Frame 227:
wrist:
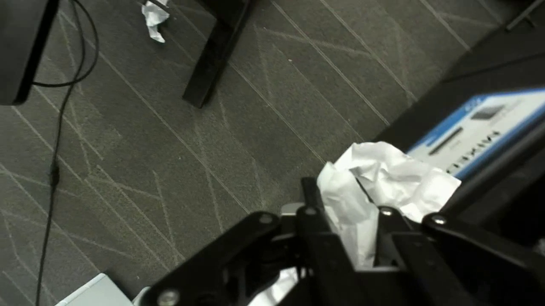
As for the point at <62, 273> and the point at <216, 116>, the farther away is the point at <62, 273>.
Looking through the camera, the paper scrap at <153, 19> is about 40 inches away.
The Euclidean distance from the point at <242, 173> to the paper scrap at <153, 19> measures 23 inches.
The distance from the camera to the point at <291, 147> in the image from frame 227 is 40 inches.
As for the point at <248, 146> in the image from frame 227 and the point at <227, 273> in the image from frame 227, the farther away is the point at <248, 146> in the image from frame 227.
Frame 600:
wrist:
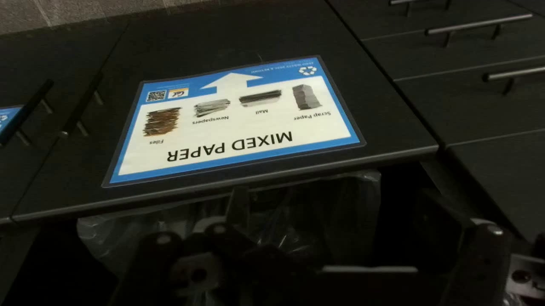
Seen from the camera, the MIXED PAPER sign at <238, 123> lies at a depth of 16 inches.
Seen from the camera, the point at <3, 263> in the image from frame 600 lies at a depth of 12 inches.
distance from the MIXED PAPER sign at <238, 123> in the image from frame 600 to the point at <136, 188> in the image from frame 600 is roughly 6 inches
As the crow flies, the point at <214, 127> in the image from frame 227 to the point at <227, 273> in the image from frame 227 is 39 inches.
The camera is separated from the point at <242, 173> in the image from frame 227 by 42 inches.
